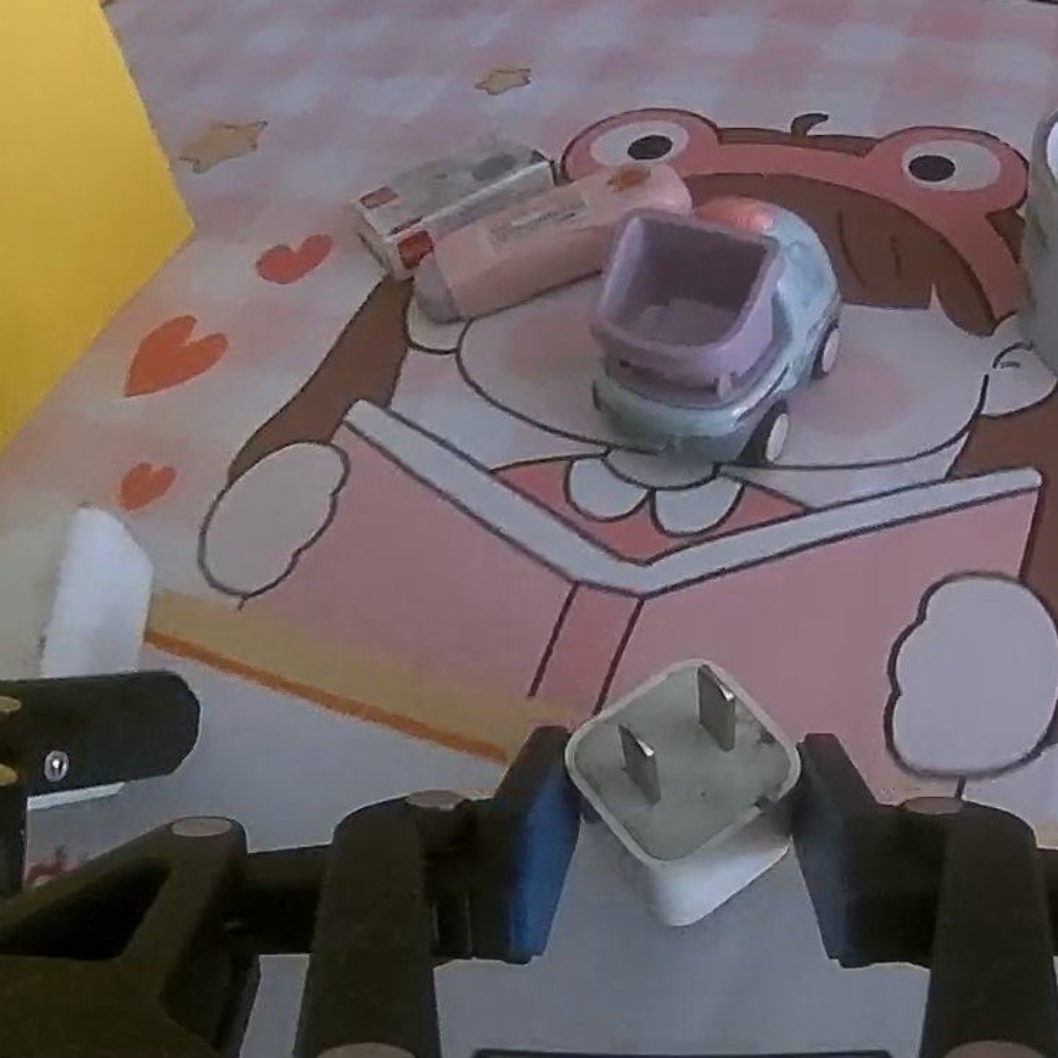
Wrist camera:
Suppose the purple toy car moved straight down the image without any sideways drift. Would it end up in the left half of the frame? no
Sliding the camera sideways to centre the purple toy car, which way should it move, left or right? right
